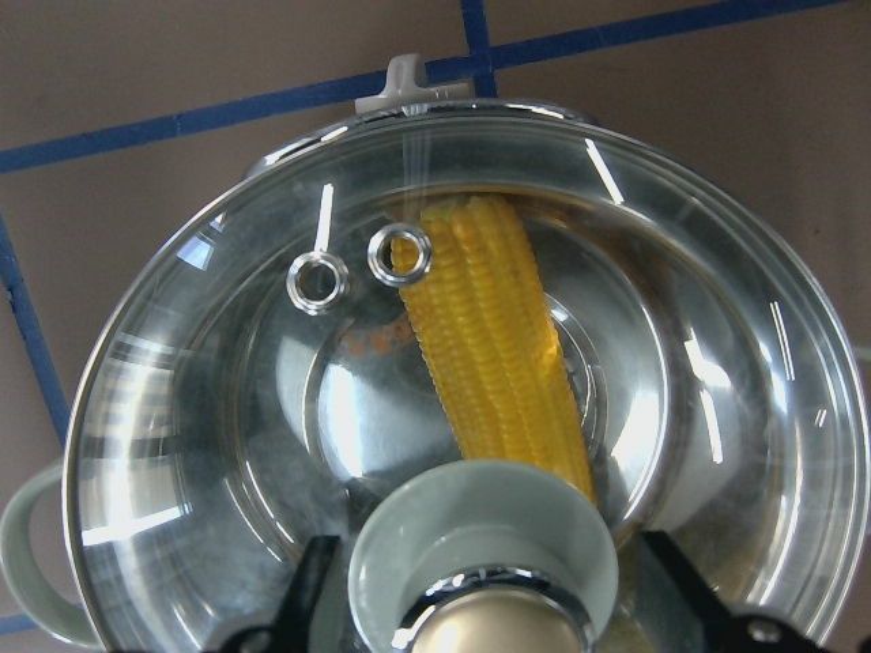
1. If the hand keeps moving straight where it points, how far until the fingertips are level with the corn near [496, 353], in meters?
About 0.066 meters along the axis.
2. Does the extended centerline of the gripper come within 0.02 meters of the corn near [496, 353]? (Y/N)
N.
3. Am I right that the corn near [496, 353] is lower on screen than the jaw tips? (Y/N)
N.
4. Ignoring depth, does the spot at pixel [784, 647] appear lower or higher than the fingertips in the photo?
In the photo, the spot at pixel [784, 647] appears lower than the fingertips.
